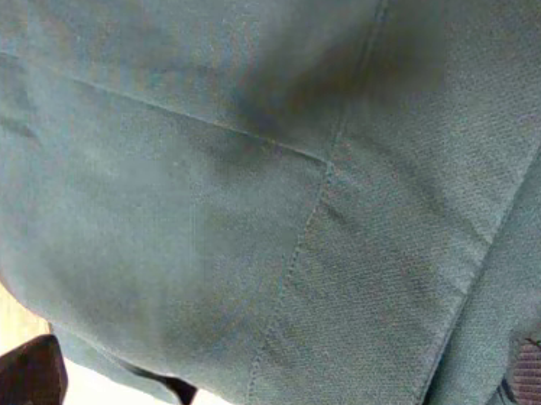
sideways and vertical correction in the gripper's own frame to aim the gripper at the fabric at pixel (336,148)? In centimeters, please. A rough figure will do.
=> 1 to the right, then 3 up
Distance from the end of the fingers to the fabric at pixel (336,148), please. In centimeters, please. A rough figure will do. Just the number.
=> 5
